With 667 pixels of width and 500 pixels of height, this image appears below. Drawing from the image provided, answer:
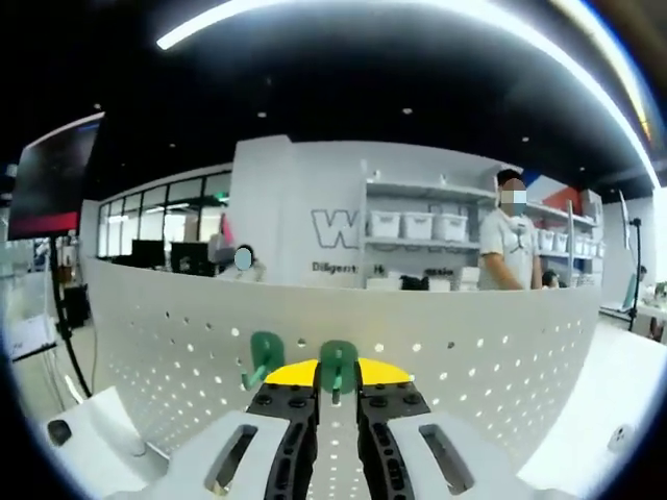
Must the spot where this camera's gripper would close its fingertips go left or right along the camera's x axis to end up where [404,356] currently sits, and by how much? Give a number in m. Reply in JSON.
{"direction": "right", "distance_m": 0.034}

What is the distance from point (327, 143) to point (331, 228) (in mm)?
1149

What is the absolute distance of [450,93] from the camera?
1.550 m

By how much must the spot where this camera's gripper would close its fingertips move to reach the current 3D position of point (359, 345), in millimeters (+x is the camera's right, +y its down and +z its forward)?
(3, 2, 8)

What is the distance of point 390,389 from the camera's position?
7.6 cm

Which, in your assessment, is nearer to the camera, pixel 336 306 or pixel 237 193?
pixel 336 306

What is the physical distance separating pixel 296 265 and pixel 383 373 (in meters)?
2.635

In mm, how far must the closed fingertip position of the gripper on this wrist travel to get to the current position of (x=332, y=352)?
18

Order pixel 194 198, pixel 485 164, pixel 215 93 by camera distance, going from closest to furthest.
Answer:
pixel 215 93, pixel 485 164, pixel 194 198

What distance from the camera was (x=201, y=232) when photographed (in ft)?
10.773

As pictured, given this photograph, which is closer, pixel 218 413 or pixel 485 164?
pixel 218 413

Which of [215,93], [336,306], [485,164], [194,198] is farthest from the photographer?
[194,198]

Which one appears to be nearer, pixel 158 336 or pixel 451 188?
pixel 158 336

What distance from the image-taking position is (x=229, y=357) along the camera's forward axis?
0.144m

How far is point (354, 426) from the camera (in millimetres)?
138

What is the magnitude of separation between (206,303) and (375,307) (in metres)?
0.122

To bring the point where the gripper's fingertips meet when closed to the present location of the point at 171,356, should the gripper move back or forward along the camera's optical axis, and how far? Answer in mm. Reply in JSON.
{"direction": "forward", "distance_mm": 23}

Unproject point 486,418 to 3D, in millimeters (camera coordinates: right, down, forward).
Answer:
(139, 151, 129)

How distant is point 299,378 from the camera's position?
8.2 centimetres

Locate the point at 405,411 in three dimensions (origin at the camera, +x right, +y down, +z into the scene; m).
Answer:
(0.023, 0.053, 0.059)

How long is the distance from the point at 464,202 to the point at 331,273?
6.142 feet

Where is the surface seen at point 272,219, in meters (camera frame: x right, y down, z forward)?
(-0.782, -0.461, 2.552)

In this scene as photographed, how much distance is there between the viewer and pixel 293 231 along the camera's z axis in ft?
8.754

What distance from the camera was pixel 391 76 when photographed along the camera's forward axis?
1.518 m

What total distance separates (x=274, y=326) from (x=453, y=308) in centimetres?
12.0

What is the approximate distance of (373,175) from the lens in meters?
2.202

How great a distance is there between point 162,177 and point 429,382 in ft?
17.237
